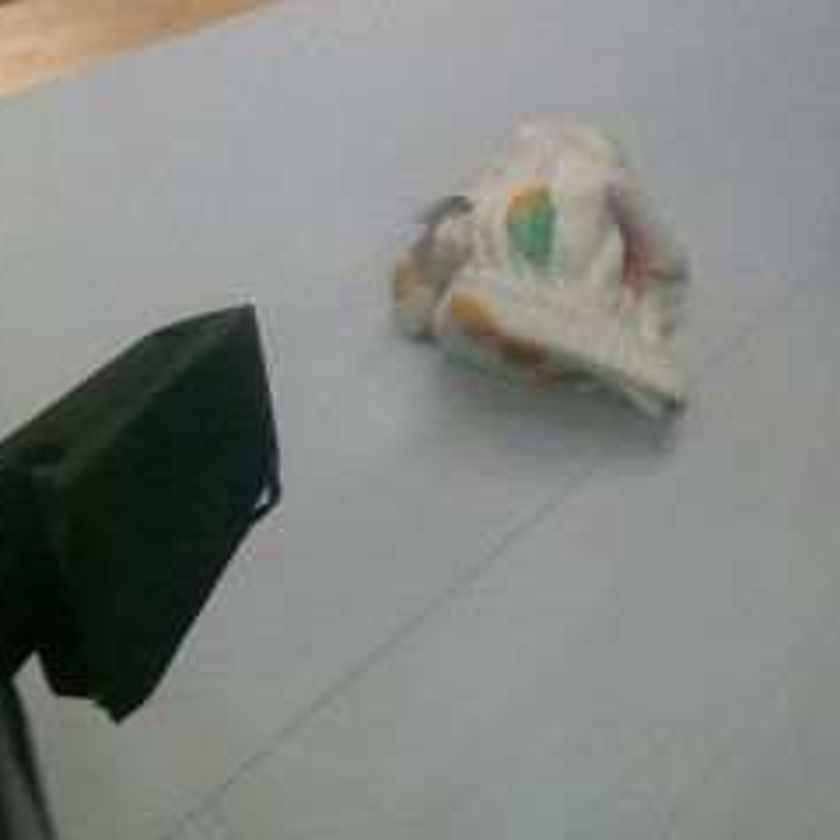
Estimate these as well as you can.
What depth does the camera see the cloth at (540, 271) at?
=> About 9.6 inches from the camera.
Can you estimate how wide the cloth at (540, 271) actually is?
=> Looks like 4.0 inches.
